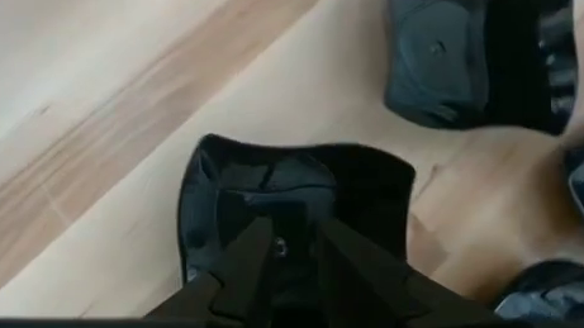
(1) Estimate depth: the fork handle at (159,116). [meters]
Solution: Fork handle not found
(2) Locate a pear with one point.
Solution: Not visible
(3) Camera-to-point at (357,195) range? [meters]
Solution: Around 0.144 meters
